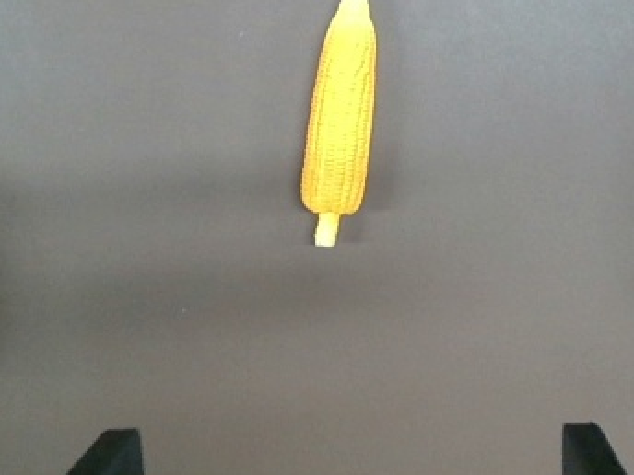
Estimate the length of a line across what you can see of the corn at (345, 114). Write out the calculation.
Actual size ≈ 4.5 cm
Edge pixels: (312, 110), (370, 118)
Apparent size = √((370 - 312)² + (118 - 110)²) = 59 px
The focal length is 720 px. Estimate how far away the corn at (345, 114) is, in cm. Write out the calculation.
Distance = focal length × actual size / apparent size = 720 × 4.5 / 59 = 54.9 cm
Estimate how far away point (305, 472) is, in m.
0.63
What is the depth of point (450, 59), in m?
0.58
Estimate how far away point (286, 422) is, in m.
0.62
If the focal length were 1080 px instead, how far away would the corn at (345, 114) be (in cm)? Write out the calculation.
Distance = focal length × actual size / apparent size = 1080 × 4.5 / 59 = 82.4 cm
